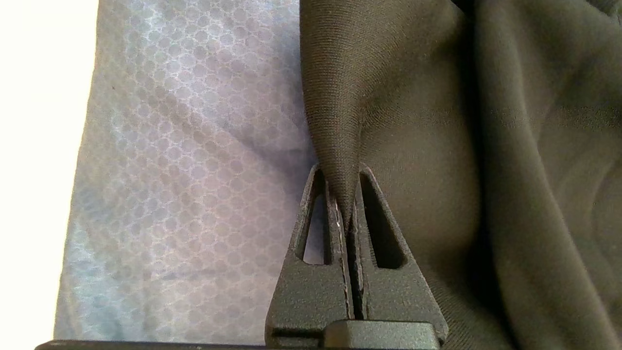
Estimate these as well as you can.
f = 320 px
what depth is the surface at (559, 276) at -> approximately 12.8 centimeters
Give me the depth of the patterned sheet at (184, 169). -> approximately 13.9 centimeters
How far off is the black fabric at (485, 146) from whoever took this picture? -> approximately 15.0 centimeters
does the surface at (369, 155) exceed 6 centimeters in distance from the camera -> yes
